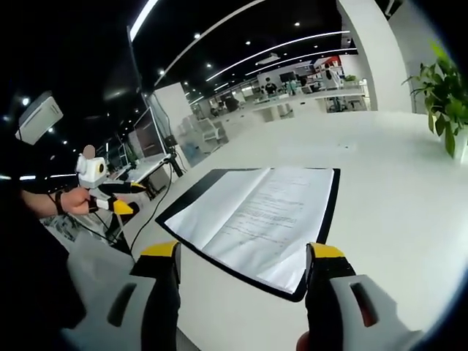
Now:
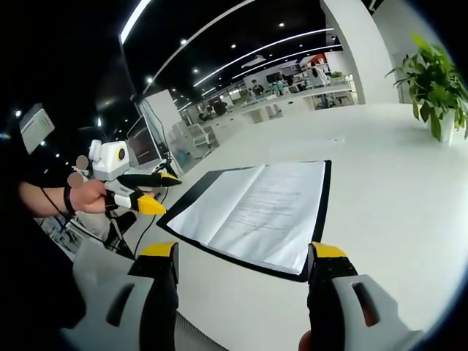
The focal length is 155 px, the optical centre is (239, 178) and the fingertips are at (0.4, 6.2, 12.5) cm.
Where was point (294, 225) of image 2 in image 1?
[293, 239]
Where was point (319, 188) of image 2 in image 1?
[325, 199]
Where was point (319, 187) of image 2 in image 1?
[325, 198]
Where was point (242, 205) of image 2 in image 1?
[241, 210]
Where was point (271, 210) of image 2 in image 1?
[271, 220]
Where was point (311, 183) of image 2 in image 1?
[317, 192]
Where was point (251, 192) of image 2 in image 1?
[252, 197]
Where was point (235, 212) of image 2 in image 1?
[233, 218]
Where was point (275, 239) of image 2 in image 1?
[271, 253]
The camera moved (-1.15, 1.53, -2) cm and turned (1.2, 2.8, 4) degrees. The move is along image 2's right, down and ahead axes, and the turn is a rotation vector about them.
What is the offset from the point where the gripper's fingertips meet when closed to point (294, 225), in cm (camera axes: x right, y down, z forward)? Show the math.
Match in image 1: (293, 239)
Lens distortion: too large to triangulate
Depth by eye ≈ 23.9 cm
Right of the camera ≈ 9.1 cm
Down from the camera ≈ 7.7 cm
From the fingertips = (right, down, depth) − fingertips = (9.1, 7.7, 23.9) − (0.4, 6.2, 12.5) = (8.7, 1.5, 11.4) cm
Is that point where the fingertips would close? no
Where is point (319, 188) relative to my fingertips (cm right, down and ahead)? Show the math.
Match in image 1: (325, 199)
Lens distortion: too large to triangulate
Depth by eye ≈ 29.3 cm
Right of the camera ≈ 16.8 cm
Down from the camera ≈ 2.0 cm
From the fingertips = (right, down, depth) − fingertips = (16.8, 2.0, 29.3) − (0.4, 6.2, 12.5) = (16.4, -4.2, 16.8) cm
Is that point where the fingertips would close? no
